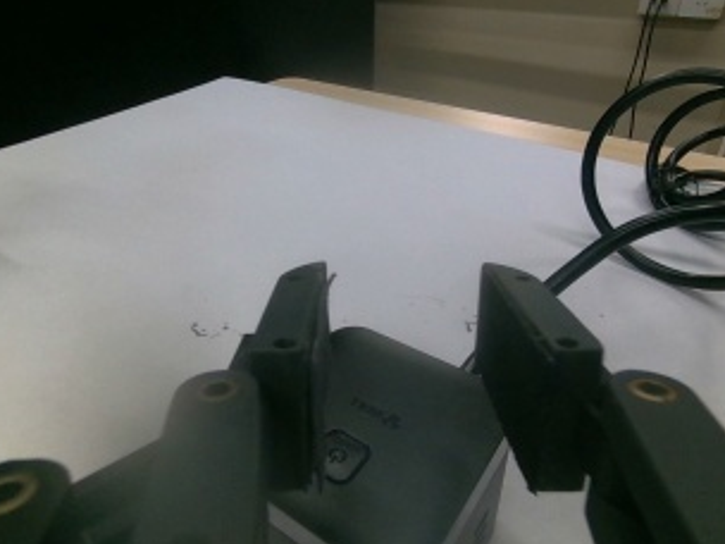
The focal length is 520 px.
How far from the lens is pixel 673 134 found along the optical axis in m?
1.35

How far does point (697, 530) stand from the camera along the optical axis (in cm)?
4.6

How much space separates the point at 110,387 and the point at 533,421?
199mm

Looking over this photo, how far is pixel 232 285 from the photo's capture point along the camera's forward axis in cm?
27.8

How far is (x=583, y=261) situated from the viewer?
0.19m

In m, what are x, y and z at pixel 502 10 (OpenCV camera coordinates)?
(0.390, -0.730, 1.443)

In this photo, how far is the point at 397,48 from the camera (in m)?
1.72

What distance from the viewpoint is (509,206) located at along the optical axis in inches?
12.99

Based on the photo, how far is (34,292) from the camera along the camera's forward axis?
0.28 meters

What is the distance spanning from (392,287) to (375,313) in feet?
0.07

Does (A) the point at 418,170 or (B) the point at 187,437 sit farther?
(A) the point at 418,170

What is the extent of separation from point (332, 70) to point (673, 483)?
48.16 inches

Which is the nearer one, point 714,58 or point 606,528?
point 606,528

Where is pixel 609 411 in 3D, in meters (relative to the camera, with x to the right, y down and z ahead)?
(0.031, 0.018, 0.066)

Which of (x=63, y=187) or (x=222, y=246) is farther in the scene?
(x=63, y=187)

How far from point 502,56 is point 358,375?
1572 millimetres

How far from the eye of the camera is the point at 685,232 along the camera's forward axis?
296mm

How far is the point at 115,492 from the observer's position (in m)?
0.06

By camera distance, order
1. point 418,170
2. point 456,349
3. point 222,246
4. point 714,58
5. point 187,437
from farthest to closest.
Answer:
1. point 714,58
2. point 418,170
3. point 222,246
4. point 456,349
5. point 187,437

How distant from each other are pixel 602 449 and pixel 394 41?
5.996ft

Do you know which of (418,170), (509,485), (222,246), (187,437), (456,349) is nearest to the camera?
(187,437)

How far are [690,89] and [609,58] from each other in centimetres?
20.8

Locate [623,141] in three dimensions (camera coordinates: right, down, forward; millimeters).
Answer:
(223, -111, 442)
